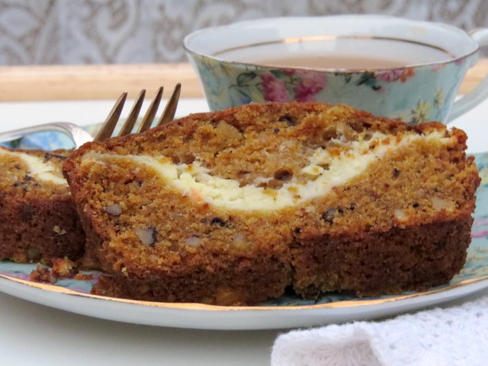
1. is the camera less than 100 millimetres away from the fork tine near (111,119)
nope
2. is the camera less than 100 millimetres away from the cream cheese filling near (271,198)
nope
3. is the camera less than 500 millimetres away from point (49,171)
yep
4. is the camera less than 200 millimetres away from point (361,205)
nope
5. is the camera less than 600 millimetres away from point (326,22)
yep
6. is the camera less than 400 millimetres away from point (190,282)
yep
